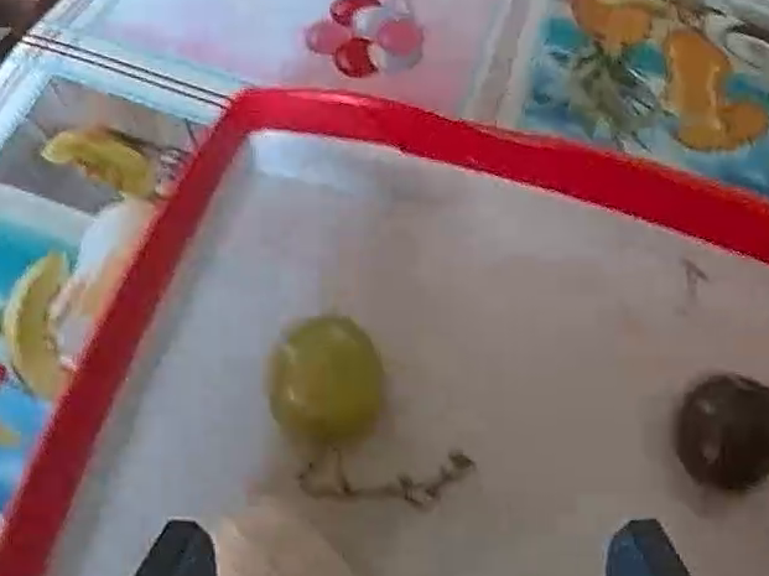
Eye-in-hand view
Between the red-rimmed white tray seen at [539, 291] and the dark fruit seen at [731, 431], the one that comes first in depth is the dark fruit.
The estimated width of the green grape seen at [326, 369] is 2.4 cm.
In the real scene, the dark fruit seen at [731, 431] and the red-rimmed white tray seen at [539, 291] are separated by 6.1 cm, point to point.
